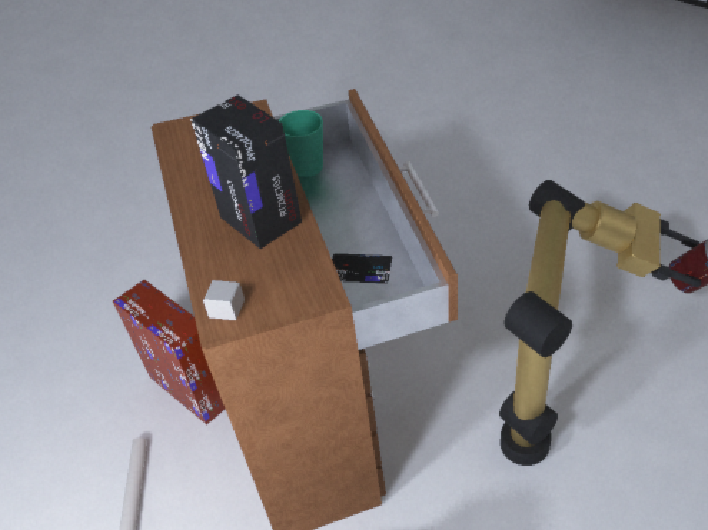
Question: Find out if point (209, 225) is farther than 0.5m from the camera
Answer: yes

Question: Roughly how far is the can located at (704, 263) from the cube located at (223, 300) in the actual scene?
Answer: Best guess: 0.91m.

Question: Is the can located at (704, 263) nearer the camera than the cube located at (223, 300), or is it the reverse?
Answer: Looks like the cube.

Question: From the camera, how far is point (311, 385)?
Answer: It's 1.03m away.

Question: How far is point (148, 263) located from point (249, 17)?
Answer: It's about 1.04m.

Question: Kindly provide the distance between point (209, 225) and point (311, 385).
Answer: About 0.25m apart.

